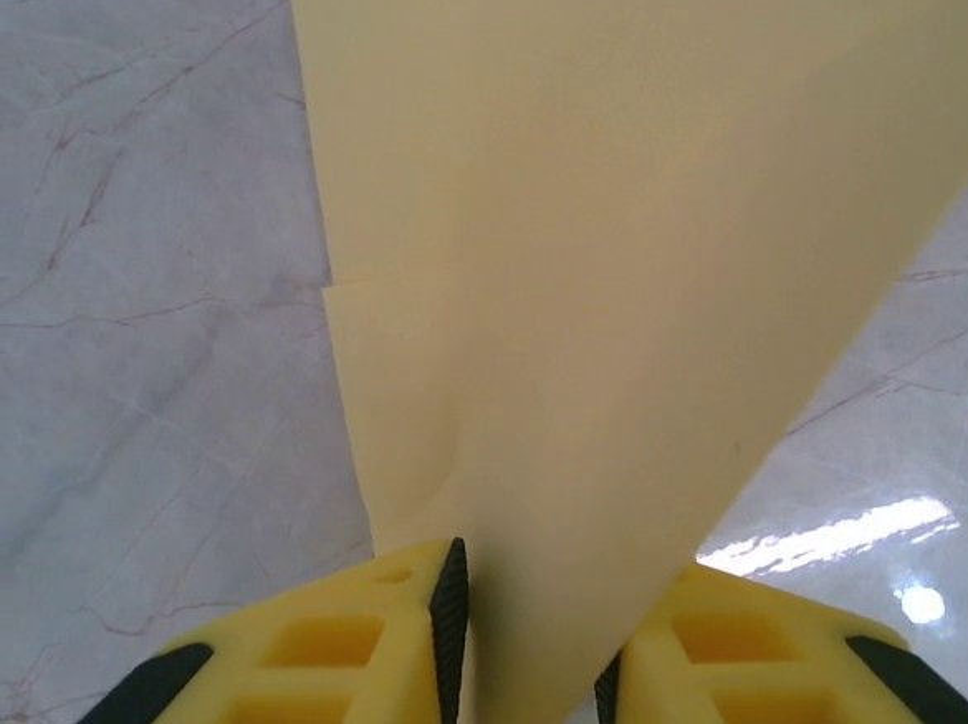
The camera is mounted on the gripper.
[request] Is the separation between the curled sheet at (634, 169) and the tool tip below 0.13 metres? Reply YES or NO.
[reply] YES
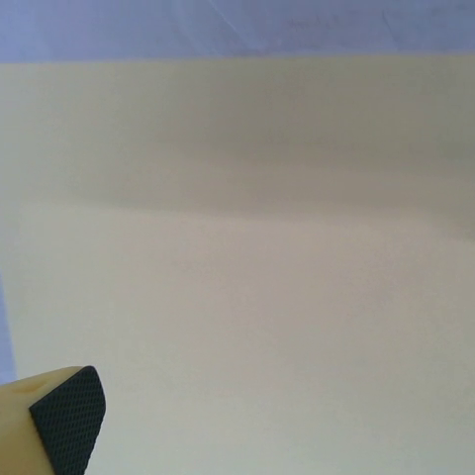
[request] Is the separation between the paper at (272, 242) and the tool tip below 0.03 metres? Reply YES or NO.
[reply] NO
